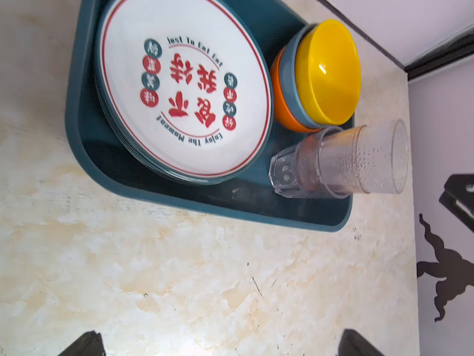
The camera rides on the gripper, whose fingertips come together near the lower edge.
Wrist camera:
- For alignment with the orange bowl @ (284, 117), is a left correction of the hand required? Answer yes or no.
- no
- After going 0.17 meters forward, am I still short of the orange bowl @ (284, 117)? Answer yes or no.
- yes
